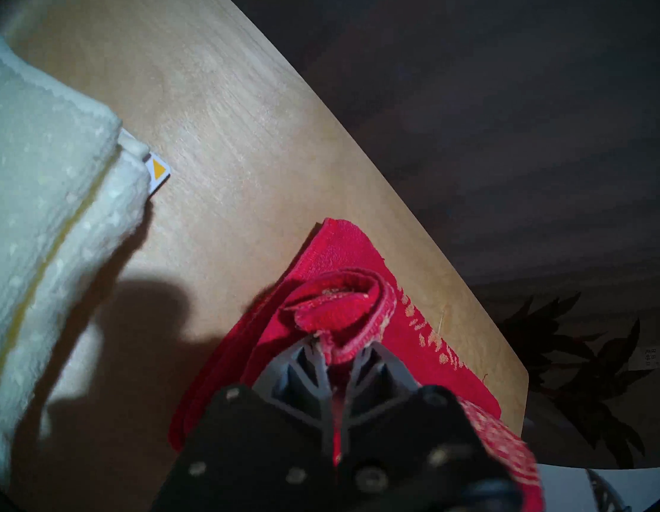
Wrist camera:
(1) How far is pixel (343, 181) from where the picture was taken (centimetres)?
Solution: 23.5 centimetres, roughly.
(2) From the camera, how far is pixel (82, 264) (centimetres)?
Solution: Looks like 8.5 centimetres.
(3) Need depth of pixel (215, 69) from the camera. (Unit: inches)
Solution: Close to 6.8 inches.
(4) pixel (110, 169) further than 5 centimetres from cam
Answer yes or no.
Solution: yes
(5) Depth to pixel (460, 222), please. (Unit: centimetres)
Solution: Somewhere near 93.7 centimetres.
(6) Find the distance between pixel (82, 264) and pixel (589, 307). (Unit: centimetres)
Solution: ~137.3 centimetres
